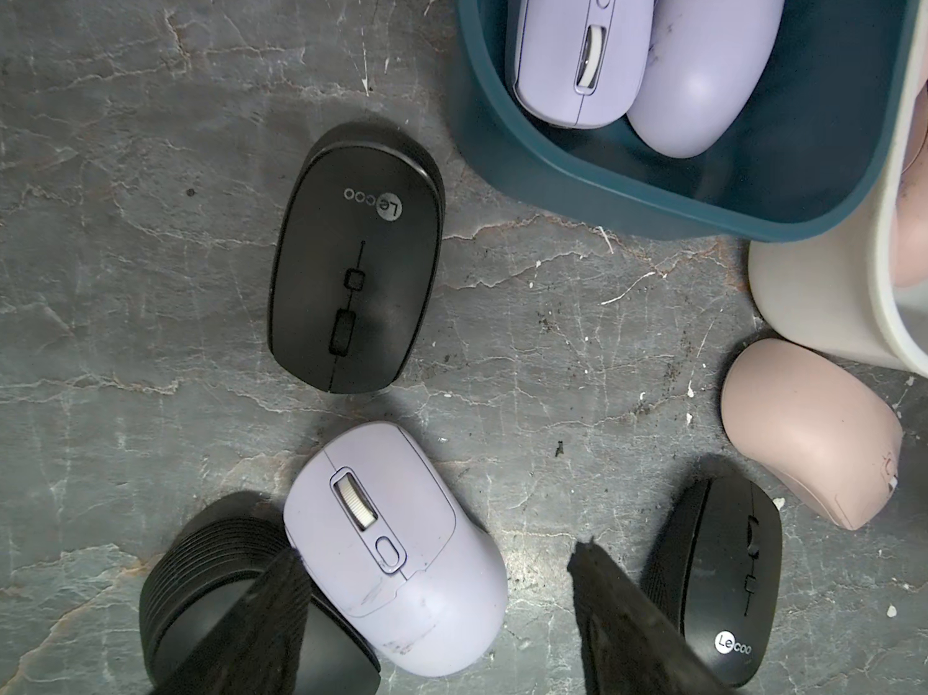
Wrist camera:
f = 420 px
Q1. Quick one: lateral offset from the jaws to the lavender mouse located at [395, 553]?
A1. left 1.7 cm

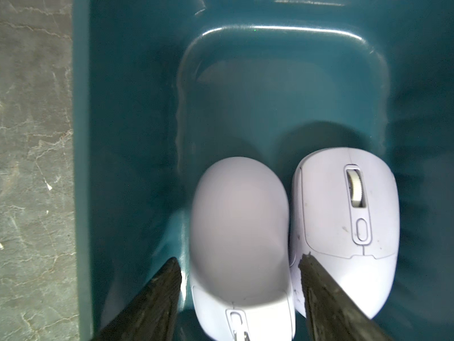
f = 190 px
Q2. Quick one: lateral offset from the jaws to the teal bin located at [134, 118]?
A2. left 4.9 cm

